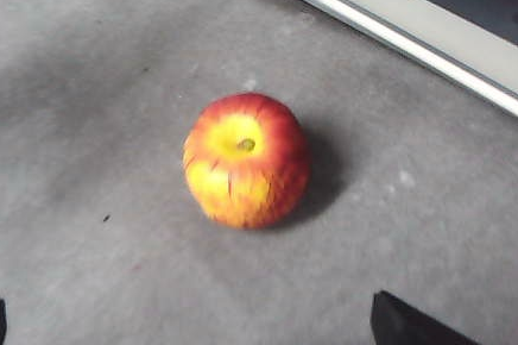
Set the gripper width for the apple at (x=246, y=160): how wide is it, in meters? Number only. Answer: 0.068
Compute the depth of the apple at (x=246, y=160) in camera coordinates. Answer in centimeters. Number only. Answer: 28.0
